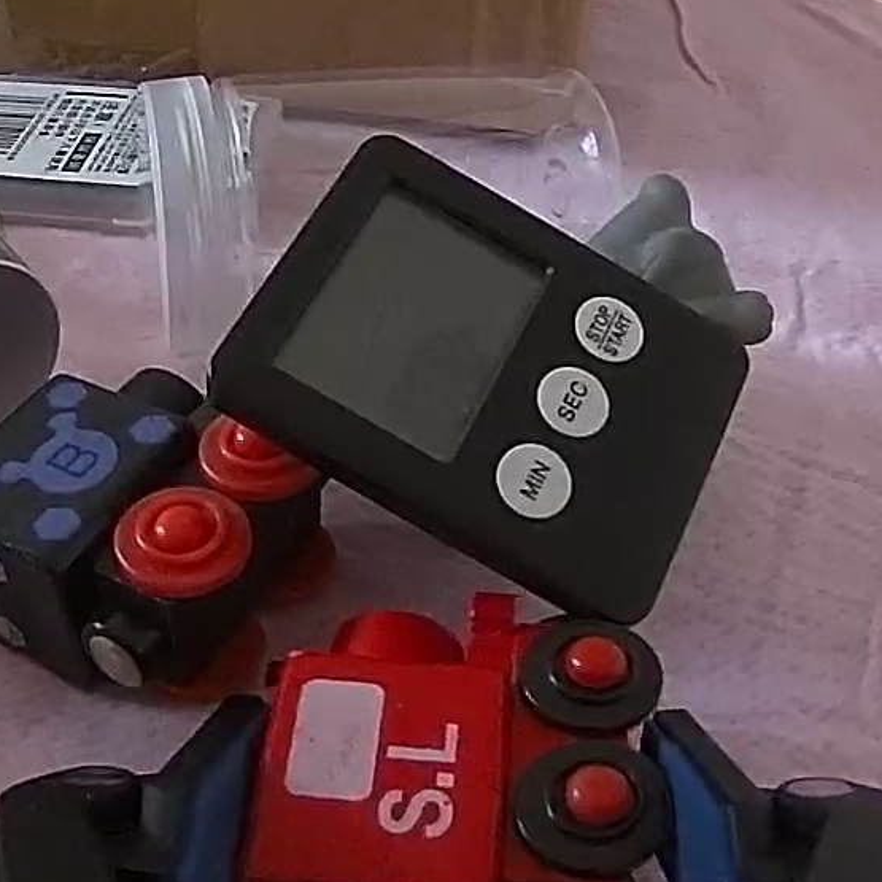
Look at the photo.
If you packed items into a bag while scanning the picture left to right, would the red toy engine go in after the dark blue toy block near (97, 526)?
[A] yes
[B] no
[A] yes
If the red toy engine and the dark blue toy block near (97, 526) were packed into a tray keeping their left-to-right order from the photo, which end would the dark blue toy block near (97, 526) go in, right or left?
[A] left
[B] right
[A] left
